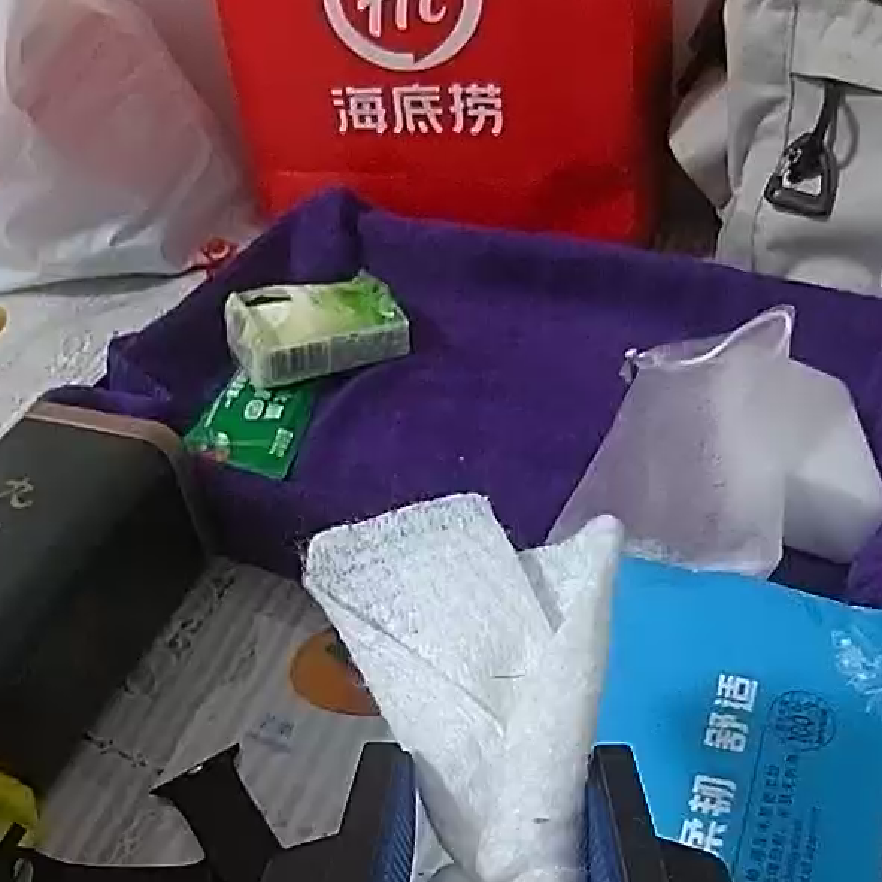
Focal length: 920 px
Q: If this photo were flipped upside down, would the translucent pouch located at (x=715, y=446) appear below the blue tissue pack located at (x=775, y=746)?
A: Yes
Q: With only rightward moves allowed in the camera's view, which of the green tissue packet located at (x=314, y=314) or the translucent pouch located at (x=715, y=446) should be moved to close the gap between them?
A: The green tissue packet
Q: Suppose the camera were aimed squarely at the green tissue packet located at (x=314, y=314). Which way, left or right, should it pan to center the translucent pouch located at (x=715, y=446)?
A: Right
